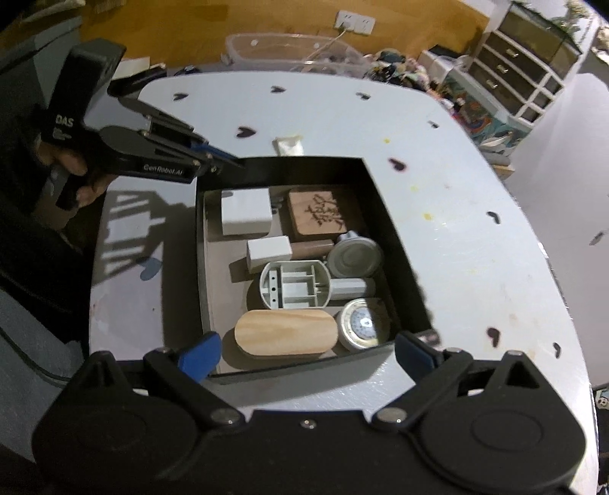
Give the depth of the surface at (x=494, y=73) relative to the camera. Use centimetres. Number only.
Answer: 78.8
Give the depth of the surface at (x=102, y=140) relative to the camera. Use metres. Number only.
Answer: 0.144
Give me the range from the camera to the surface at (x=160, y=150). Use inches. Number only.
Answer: 7.2
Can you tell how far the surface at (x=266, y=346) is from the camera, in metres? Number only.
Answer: 0.228
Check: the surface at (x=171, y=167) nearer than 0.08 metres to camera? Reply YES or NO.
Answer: NO.
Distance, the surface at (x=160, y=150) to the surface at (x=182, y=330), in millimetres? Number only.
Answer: 162
